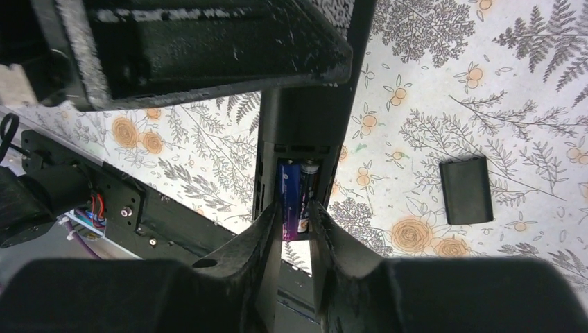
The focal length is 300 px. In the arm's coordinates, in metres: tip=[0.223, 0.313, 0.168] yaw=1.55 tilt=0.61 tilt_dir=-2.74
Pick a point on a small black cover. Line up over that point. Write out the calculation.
Small black cover: pixel (464, 175)
Going straight down, the gripper lands at: (295, 206)
Error right in the image ≈ 0.113 m
Error up in the image ≈ -0.028 m (measured in the arm's xy plane; from this camera angle, the point appears above the landing spot)
Image right, in the arm's axes = (cos(yaw), sin(yaw)) = (cos(1.55), sin(1.55)) = (0.021, 1.000)
Image up, in the arm's axes = (-sin(yaw), cos(yaw)) = (-1.000, 0.021)
Move = error right × image right + error up × image up = 0.113 × (0.021, 1.000) + (-0.028) × (-1.000, 0.021) = (0.030, 0.112) m
New position = tip + move = (0.223, 0.313) + (0.030, 0.112) = (0.253, 0.425) m
Distance to move = √(0.030² + 0.112²) = 0.116 m
Already lined up (within 0.02 m)? 0.116 ≥ 0.02, so no
